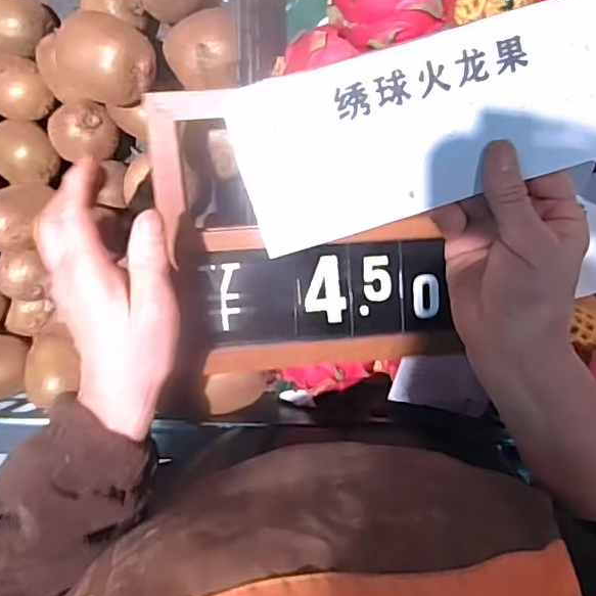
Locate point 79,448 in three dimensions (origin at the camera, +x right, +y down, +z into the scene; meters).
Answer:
(-0.122, 0.081, 0.364)

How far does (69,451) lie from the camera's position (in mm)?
365

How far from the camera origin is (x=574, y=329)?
0.44 m

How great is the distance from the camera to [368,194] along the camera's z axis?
30.9cm

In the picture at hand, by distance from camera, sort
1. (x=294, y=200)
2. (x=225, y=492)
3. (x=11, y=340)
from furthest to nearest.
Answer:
(x=11, y=340) → (x=225, y=492) → (x=294, y=200)

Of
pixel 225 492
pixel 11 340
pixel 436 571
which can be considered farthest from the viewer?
pixel 11 340

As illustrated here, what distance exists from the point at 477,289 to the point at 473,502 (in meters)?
0.11

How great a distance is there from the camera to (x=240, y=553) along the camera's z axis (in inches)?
11.21

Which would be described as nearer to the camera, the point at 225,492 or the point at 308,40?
the point at 225,492

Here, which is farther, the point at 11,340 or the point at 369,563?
the point at 11,340

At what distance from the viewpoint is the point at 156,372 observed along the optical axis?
14.58 inches

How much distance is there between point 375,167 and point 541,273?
0.331ft

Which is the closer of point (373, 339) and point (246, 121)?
point (246, 121)

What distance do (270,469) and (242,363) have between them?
11.7 centimetres

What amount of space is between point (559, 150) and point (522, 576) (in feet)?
0.68

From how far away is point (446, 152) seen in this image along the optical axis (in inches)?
11.88

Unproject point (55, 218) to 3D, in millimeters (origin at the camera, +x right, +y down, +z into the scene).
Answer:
(-145, -51, 366)

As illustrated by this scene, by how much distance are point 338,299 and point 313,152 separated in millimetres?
172

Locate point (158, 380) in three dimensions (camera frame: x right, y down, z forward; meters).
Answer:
(-0.082, 0.046, 0.373)

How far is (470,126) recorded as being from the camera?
0.29 metres

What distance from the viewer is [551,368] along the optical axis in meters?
0.30

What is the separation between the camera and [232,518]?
1.044 feet
